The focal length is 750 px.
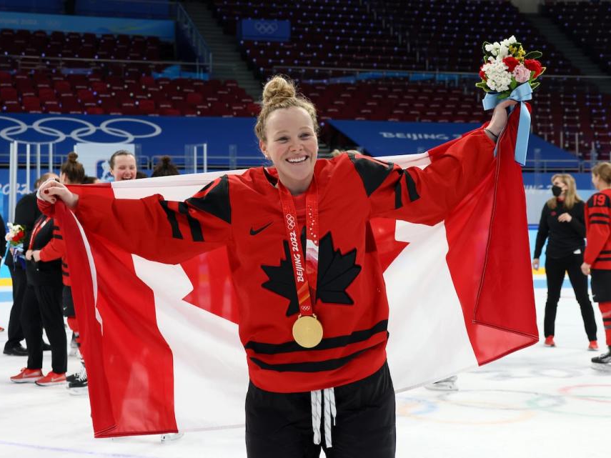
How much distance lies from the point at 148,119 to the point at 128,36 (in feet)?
22.2

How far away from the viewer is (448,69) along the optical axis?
24.9 meters

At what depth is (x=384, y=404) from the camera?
2.11m

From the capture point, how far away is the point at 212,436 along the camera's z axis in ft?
13.7

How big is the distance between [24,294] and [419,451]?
11.5 ft

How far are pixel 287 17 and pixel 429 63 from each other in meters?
5.03

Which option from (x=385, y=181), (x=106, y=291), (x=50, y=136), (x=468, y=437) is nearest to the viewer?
(x=385, y=181)

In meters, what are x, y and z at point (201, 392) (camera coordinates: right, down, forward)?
(-0.39, 0.61, 2.79)

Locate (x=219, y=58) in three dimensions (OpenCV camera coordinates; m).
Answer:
(-2.69, -5.29, 23.19)

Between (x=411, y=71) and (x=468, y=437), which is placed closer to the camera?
(x=468, y=437)

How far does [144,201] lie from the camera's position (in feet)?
7.49

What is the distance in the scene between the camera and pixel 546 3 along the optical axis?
30353mm

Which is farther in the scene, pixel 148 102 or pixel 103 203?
pixel 148 102

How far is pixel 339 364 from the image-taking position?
6.73 feet

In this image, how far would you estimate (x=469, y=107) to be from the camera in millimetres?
21471

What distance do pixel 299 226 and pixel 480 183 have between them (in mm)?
1074

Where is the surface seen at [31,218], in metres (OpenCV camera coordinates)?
(-2.21, -0.09, 5.97)

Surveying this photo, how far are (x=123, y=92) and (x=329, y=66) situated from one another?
708 cm

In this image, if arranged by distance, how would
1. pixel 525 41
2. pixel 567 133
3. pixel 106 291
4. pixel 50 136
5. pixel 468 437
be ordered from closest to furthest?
pixel 106 291, pixel 468 437, pixel 50 136, pixel 567 133, pixel 525 41

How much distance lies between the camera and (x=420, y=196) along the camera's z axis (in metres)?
2.33

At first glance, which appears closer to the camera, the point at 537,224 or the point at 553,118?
the point at 537,224

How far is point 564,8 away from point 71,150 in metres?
22.0

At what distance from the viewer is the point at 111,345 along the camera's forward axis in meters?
2.61
